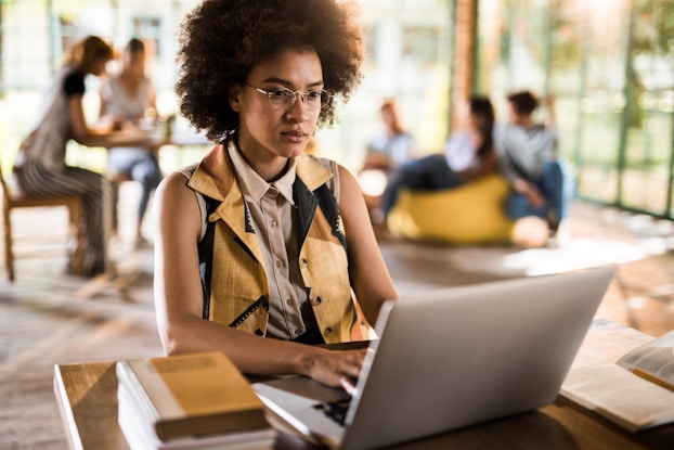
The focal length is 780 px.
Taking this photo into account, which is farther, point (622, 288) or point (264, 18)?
point (622, 288)

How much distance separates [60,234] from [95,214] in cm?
151

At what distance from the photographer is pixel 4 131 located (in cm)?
788

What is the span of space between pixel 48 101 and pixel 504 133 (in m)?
3.31

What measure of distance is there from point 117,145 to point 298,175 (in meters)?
3.45

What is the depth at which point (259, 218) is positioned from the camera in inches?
68.2

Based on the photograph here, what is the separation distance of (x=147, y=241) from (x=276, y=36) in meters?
4.51

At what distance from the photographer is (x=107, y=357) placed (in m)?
3.56

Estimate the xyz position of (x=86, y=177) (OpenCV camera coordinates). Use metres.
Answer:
(-1.59, -0.30, 4.96)

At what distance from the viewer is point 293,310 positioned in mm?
1704

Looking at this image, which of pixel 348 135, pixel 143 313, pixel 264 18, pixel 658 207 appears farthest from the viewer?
pixel 348 135

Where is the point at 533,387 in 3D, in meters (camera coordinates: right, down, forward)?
(0.30, 0.25, 1.20)

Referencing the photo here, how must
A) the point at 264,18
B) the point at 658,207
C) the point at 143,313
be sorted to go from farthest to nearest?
the point at 658,207
the point at 143,313
the point at 264,18

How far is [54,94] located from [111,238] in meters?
1.25

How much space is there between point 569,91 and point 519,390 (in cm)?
738

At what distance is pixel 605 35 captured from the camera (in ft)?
24.5

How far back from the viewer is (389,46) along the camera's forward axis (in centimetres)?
895

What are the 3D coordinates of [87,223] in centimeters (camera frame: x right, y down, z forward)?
(-160, -1, 502)

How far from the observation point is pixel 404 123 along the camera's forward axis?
30.2 ft

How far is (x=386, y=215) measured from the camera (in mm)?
6227

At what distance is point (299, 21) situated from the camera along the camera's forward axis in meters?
1.78

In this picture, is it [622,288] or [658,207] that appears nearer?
[622,288]

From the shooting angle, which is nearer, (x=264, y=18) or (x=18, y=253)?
(x=264, y=18)
